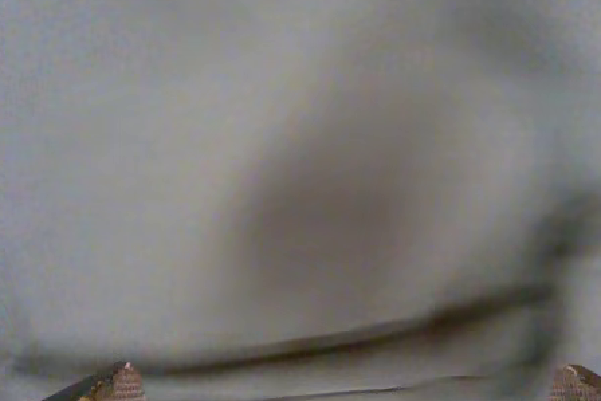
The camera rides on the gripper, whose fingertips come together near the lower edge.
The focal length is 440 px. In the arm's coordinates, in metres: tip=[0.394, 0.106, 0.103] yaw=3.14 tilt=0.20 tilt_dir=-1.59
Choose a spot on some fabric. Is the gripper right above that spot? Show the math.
Fabric: at (338, 200)
Spot straight below the gripper: (345, 248)
Error right in the picture ≈ -0.003 m
Error up in the picture ≈ 0.023 m
Picture right, in the arm's axes = (cos(yaw), sin(yaw)) = (cos(3.14), sin(3.14)) = (-1.000, 0.002)
Picture up, in the arm's axes = (-sin(yaw), cos(yaw)) = (-0.002, -1.000)
Move = error right * picture right + error up * picture up = -0.003 * (-1.000, 0.002) + 0.023 * (-0.002, -1.000) = (0.003, -0.023) m
Target = tip + move = (0.394, 0.106) + (0.003, -0.023) = (0.397, 0.083) m
Distance to move = sqrt(0.003^2 + (-0.023)^2) = 0.023 m
Lined up (within 0.02 m)? 0.023 >= 0.02, so no
